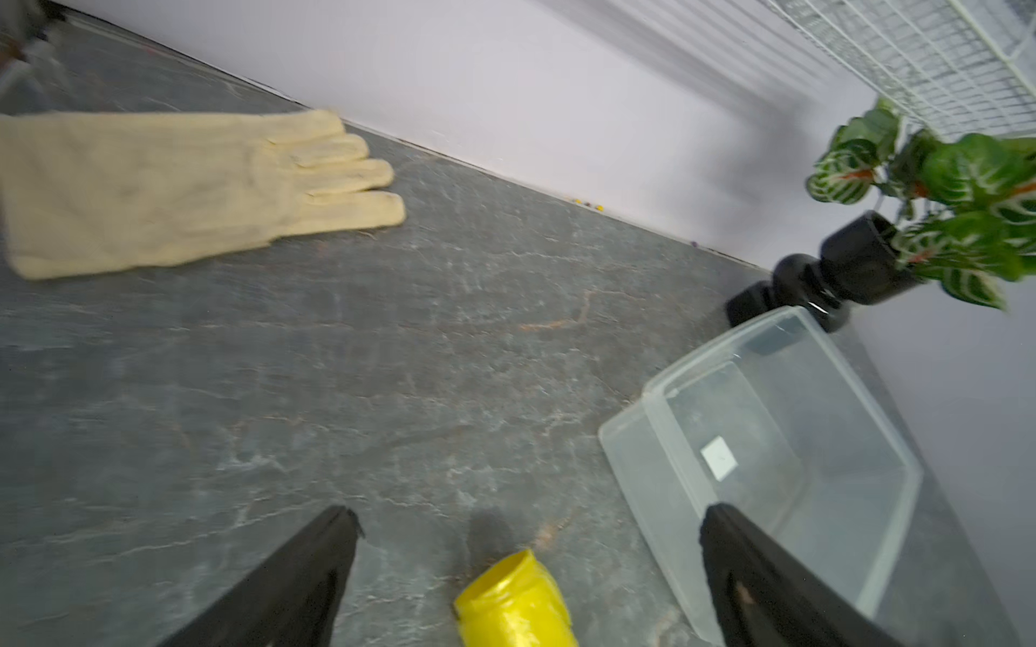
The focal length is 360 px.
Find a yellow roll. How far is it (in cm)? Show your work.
Location: (513, 602)
Endpoints: (458, 625), (562, 595)
Span in the image = √((562 − 458)² + (625 − 595)²) = 108 px
Actual span ≈ 6.4 cm
Distance = focal length × actual span / span in the image = 360 × 6.4 / 108 = 21.3 cm
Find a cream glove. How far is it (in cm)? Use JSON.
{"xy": [169, 190], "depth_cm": 26.9}
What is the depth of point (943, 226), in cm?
29.9
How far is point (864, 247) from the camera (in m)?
0.382
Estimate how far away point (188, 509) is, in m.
0.204
